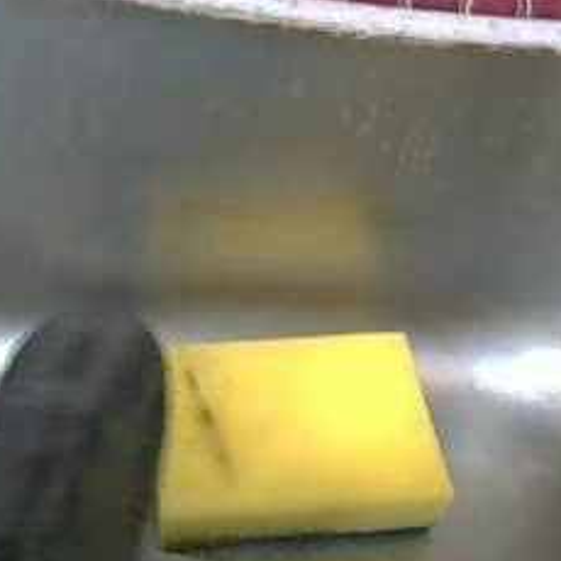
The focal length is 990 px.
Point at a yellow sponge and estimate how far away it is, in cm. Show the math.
Position in the image: (298, 430)
Opposite edges: (298, 336), (308, 538)
Apparent span = sqrt((308 - 298)**2 + (538 - 336)**2) = 202 px
Physical span ~ 6.9 cm
Distance from the camera = focal length * physical span / apparent span = 990 * 6.9 / 202 = 33.8 cm
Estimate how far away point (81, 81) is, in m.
0.281
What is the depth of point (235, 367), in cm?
33.2
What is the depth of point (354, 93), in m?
0.298
